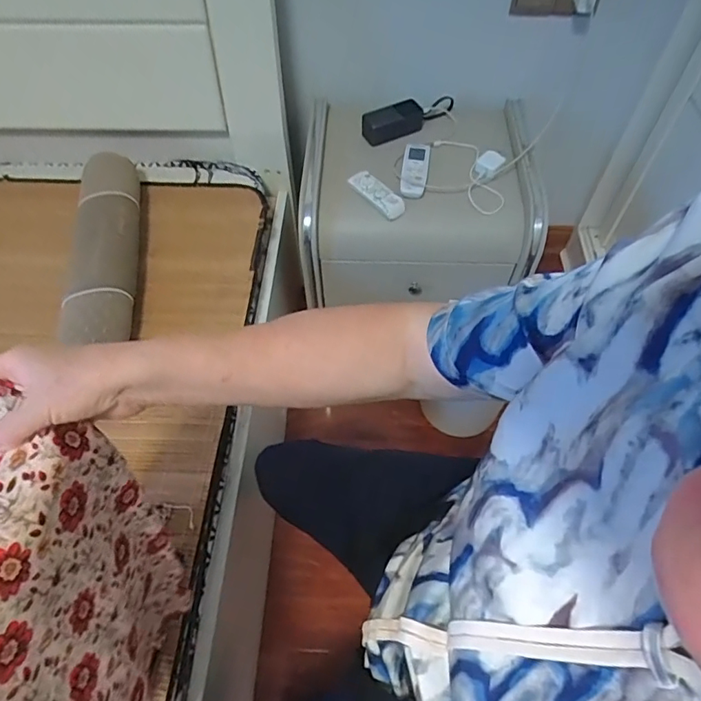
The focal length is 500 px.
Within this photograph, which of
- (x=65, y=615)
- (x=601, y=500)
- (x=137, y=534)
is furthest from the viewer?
(x=137, y=534)

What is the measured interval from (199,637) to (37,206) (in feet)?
3.185

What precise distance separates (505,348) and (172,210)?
960 mm

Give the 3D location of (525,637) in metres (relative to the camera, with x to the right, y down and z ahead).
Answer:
(0.099, 0.161, 0.281)

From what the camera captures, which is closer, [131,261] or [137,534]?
[137,534]

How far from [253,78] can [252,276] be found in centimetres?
44.0

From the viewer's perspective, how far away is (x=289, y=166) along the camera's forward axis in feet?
3.885

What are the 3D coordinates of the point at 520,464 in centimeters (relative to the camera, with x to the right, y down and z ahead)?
(10.7, 7.2, 31.5)

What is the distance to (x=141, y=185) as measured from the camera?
3.673 ft

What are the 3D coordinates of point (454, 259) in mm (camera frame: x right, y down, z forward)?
(217, -188, 1040)

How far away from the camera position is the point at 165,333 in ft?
2.953

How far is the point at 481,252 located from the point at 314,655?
2.861 ft

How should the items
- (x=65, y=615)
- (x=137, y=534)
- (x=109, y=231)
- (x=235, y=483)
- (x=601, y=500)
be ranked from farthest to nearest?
(x=109, y=231)
(x=235, y=483)
(x=137, y=534)
(x=65, y=615)
(x=601, y=500)

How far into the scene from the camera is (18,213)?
1.108 m

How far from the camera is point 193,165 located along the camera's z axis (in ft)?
3.829

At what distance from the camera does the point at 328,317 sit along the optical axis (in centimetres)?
38.8

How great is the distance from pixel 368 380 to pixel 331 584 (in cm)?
76.6

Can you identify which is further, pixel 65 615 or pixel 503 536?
pixel 65 615

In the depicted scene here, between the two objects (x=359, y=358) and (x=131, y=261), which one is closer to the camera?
(x=359, y=358)

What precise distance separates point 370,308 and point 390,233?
0.661 meters

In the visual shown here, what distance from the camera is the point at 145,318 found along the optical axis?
0.917 m

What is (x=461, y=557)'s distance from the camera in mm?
330

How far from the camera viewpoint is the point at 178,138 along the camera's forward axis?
113.9 cm
